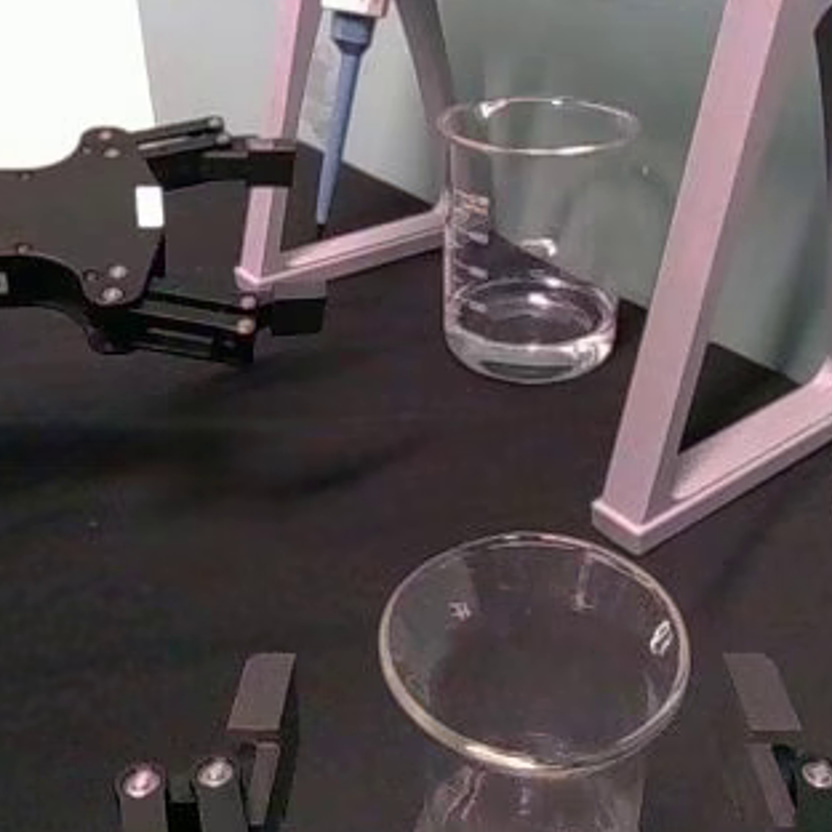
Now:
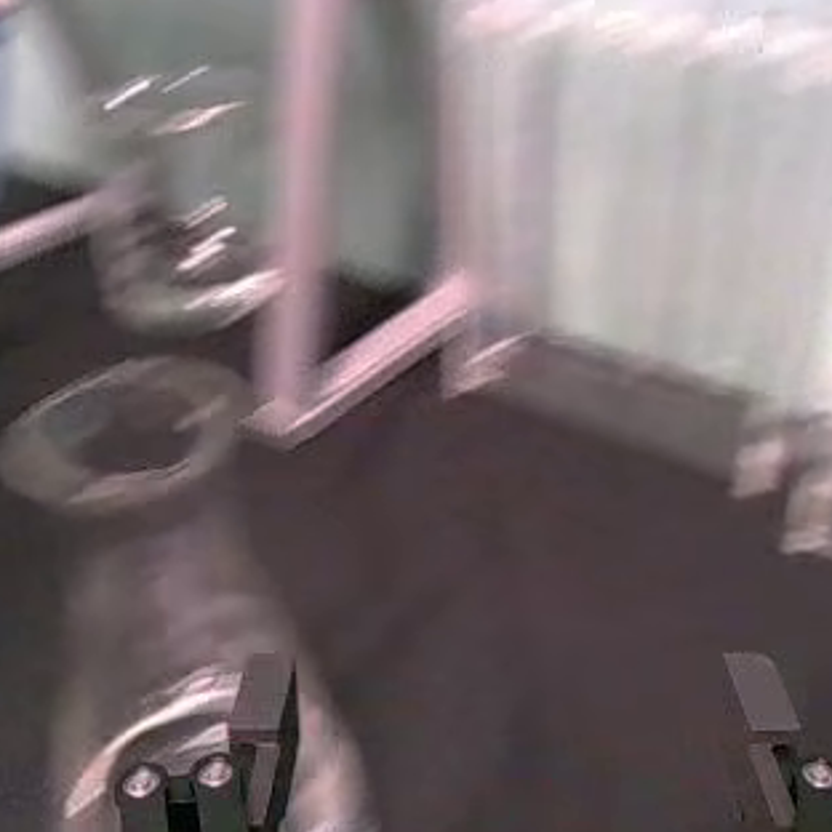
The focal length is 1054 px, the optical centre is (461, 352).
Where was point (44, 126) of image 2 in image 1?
[390, 130]
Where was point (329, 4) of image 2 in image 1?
[777, 34]
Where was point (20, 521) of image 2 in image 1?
[322, 585]
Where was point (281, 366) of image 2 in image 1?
[637, 455]
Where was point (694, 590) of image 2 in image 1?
out of view
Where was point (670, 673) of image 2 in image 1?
out of view
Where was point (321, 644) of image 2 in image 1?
out of view
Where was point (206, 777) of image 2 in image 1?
on the gripper
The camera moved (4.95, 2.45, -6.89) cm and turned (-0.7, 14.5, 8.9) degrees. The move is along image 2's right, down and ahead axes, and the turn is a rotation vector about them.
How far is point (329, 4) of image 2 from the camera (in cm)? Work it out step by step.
Match in image 1: (777, 34)
Lens distortion: small
Corrected for the turn = (777, 34) rotated by (0.7, -14.5, -8.9) degrees = (451, 8)
Shift in x = 451 - 329 = 122 px
Pixels from centre = 451 - 461 = -10 px
Depth = (focal length * move right - pixels from centre * move ahead) / shift = (1054 * 4.95 - (-10) * (-6.89)) / 122 = (5217.3 - 68.9) / 122 = 5148.4 / 122 = 42.2 cm
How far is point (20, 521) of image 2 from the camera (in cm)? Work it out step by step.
Match in image 1: (322, 585)
Lens distortion: small
Corrected for the turn = (322, 585) rotated by (0.7, -14.5, -8.9) degrees = (77, 627)
Shift in y = 627 - 521 = 106 px
Pixels from centre = 627 - 352 = 275 px
Depth = (focal length * move down - pixels from centre * move ahead) / shift = (1054 * 2.45 - 275 * (-6.89)) / 106 = (2582.3 - (-1894.75)) / 106 = 4477.05 / 106 = 42.2 cm
